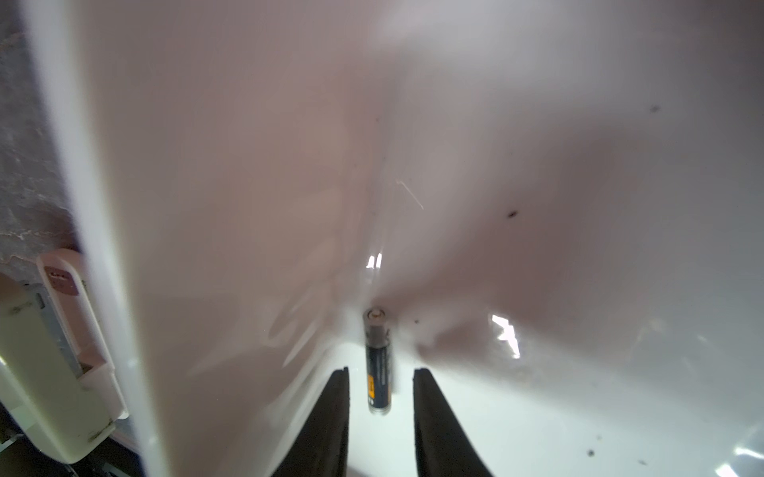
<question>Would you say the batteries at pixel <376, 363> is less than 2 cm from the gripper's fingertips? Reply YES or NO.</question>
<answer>YES</answer>
